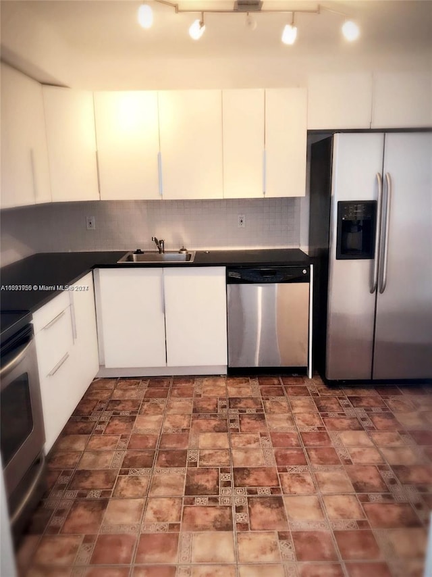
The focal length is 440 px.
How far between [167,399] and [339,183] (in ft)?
5.31

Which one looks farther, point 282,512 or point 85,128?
point 85,128

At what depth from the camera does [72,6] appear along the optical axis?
78.9 inches

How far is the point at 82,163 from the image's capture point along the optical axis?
2.69 meters

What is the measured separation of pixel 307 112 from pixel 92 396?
86.7 inches

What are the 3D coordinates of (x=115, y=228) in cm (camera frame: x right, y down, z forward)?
(-73, -43, 314)

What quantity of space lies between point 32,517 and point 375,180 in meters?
2.33

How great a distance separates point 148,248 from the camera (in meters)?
3.17

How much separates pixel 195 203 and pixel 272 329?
106cm

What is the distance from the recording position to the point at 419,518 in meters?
1.15

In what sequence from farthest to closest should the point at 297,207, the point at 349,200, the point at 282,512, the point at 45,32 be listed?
the point at 297,207 > the point at 349,200 > the point at 45,32 > the point at 282,512

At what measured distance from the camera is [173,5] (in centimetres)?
195

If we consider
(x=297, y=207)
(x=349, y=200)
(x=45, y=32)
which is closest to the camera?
(x=45, y=32)

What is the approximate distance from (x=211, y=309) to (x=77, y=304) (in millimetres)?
824

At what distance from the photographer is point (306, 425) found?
231cm

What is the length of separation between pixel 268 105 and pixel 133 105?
837 mm

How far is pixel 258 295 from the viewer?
2.75m

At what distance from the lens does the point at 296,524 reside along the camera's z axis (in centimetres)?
165

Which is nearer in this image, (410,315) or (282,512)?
(282,512)

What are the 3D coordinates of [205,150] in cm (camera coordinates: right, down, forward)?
(-7, -87, 275)

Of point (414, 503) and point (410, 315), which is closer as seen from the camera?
point (414, 503)

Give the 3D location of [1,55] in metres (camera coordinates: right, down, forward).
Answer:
(-0.66, -0.72, 1.34)

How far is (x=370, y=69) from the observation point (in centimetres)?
262
